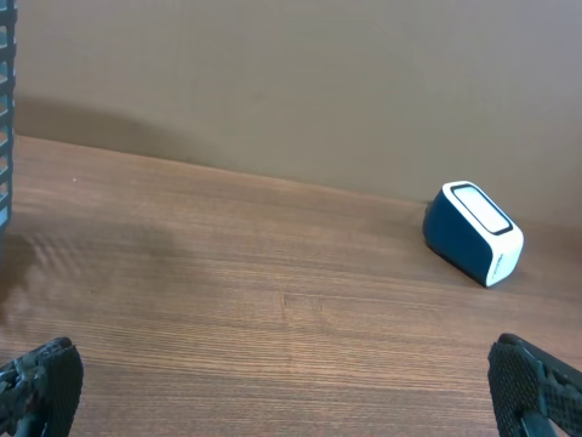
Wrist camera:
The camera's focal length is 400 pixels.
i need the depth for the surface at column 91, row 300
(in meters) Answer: ~0.326 meters
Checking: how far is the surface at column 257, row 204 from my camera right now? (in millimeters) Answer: ~544 millimeters
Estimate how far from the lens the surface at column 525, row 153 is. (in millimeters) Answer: ~659 millimeters
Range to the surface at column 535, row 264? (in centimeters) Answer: ~58.1 centimeters
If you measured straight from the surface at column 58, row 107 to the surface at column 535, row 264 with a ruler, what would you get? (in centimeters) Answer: ~72.9 centimeters
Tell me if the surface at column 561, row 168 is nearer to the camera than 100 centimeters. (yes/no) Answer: Yes
